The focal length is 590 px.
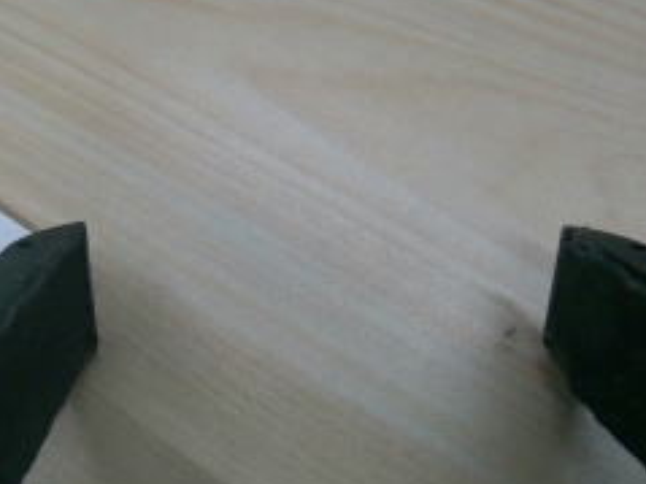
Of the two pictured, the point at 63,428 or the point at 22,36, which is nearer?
the point at 63,428

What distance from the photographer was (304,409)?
3.85 inches

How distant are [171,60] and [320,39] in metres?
0.04

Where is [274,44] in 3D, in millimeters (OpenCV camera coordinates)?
(-11, -46, 135)

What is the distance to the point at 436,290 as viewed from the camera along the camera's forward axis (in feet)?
0.36

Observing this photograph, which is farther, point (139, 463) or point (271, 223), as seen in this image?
point (271, 223)

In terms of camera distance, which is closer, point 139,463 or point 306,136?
point 139,463

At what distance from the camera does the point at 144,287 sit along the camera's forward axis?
0.345 ft

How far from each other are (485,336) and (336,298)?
0.03 metres

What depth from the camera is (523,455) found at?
0.10 metres

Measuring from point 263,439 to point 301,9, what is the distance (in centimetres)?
9.9

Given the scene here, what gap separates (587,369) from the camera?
8.3cm

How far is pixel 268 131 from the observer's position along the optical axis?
12.3 cm

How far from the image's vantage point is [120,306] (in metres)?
0.10

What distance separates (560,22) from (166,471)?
131mm

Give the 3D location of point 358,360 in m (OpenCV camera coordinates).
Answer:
(0.006, 0.020, 0.102)

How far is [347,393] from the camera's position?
3.92 inches

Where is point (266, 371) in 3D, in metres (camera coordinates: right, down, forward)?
(-0.010, 0.022, 0.100)

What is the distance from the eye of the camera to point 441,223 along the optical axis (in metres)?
0.12

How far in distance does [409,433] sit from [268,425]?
23 millimetres
